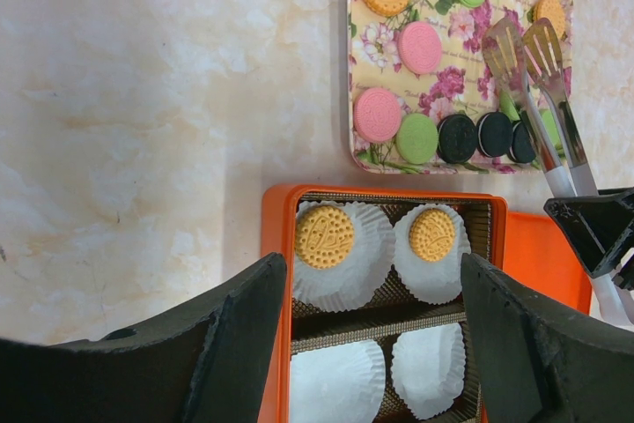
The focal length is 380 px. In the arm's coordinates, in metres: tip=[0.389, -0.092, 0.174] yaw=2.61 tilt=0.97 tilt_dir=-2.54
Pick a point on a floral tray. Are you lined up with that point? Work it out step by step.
Floral tray: pixel (444, 92)
Where the gripper would land if lowered straight down: (282, 238)
Error right in the picture ≈ 0.170 m
Error up in the picture ≈ 0.127 m
Picture right, in the arm's axes = (cos(yaw), sin(yaw)) = (cos(2.61), sin(2.61)) = (-0.862, 0.507)
Picture up, in the arm's axes = (-sin(yaw), cos(yaw)) = (-0.507, -0.862)
Move = error right · picture right + error up · picture up = 0.170 · (-0.862, 0.507) + 0.127 · (-0.507, -0.862) = (-0.211, -0.023) m
Target = tip + move = (0.389, -0.092) + (-0.211, -0.023) = (0.178, -0.115) m
Distance to move = √((-0.211)² + (-0.023)²) = 0.212 m
Lined up (within 0.02 m)? 0.212 ≥ 0.02, so no
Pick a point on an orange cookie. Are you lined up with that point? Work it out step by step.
Orange cookie: pixel (325, 231)
Where the gripper would land if lowered straight down: (282, 238)
Error right in the picture ≈ 0.046 m
Error up in the picture ≈ 0.001 m
Picture right, in the arm's axes = (cos(yaw), sin(yaw)) = (cos(2.61), sin(2.61)) = (-0.862, 0.507)
Picture up, in the arm's axes = (-sin(yaw), cos(yaw)) = (-0.507, -0.862)
Move = error right · picture right + error up · picture up = 0.046 · (-0.862, 0.507) + 0.001 · (-0.507, -0.862) = (-0.040, 0.022) m
Target = tip + move = (0.389, -0.092) + (-0.040, 0.022) = (0.349, -0.070) m
Distance to move = √((-0.040)² + 0.022²) = 0.046 m
Lined up (within 0.02 m)? 0.046 ≥ 0.02, so no
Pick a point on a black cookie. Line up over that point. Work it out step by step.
Black cookie: pixel (457, 129)
Where the gripper would land if lowered straight down: (282, 238)
Error right in the picture ≈ 0.178 m
Error up in the picture ≈ 0.091 m
Picture right, in the arm's axes = (cos(yaw), sin(yaw)) = (cos(2.61), sin(2.61)) = (-0.862, 0.507)
Picture up, in the arm's axes = (-sin(yaw), cos(yaw)) = (-0.507, -0.862)
Move = error right · picture right + error up · picture up = 0.178 · (-0.862, 0.507) + 0.091 · (-0.507, -0.862) = (-0.200, 0.012) m
Target = tip + move = (0.389, -0.092) + (-0.200, 0.012) = (0.189, -0.080) m
Distance to move = √((-0.200)² + 0.012²) = 0.200 m
Lined up to begin with (within 0.02 m)? 0.200 ≥ 0.02, so no
